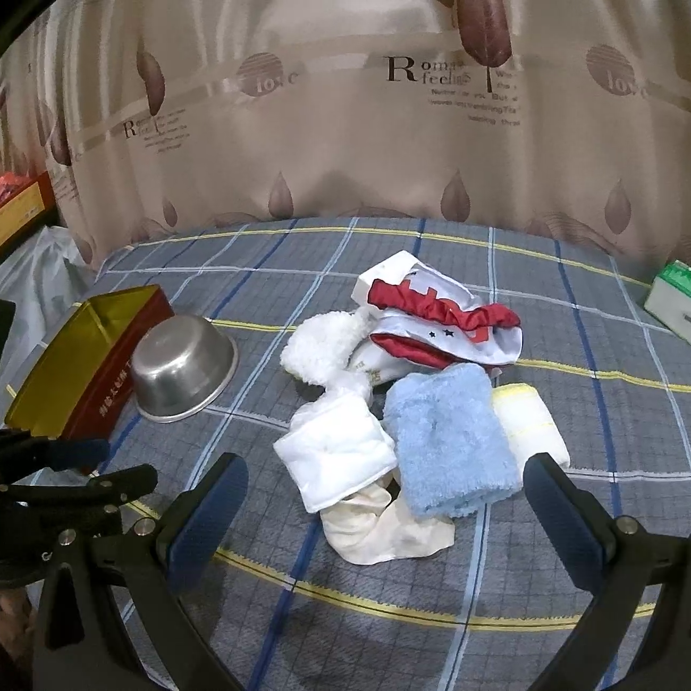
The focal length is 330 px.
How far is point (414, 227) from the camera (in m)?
0.459
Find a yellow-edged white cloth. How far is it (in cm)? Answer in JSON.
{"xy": [529, 428], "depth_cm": 19.3}
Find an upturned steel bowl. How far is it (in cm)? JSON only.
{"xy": [184, 367], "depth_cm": 24.8}
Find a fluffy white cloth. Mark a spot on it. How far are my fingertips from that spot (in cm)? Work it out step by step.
Where the fingertips would meet: pixel (389, 451), depth ≈ 12.9 cm
Fluffy white cloth: pixel (322, 346), depth ≈ 24.0 cm
Forward = object depth − fingertip depth = 24.0 − 12.9 = 11.1 cm
Right of the fingertips ≈ -4.9 cm
Down from the fingertips ≈ -4.8 cm
Straight-line distance = √(forward² + right² + down²) = √(11.1² + (-4.9)² + (-4.8)²) = 13.0 cm
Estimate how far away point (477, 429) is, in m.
0.169
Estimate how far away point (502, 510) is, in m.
0.193
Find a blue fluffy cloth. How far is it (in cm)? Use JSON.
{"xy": [449, 439], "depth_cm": 17.0}
